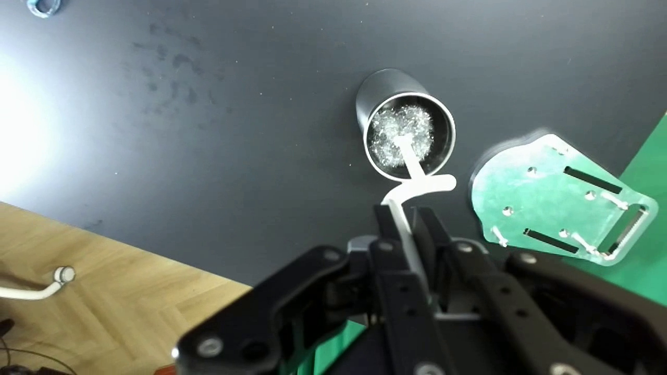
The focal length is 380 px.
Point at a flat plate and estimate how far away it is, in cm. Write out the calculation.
Location: (550, 208)
Edge pixels: (480, 160), (625, 256)
Span in the image = sqrt((625 - 480)^2 + (256 - 160)^2) = 174 px
Actual span: about 29.1 cm
Depth = focal length * actual span / span in the image = 380 * 29.1 / 174 = 63.6 cm
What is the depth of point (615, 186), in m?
0.578
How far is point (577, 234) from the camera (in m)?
0.610
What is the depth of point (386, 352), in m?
0.083
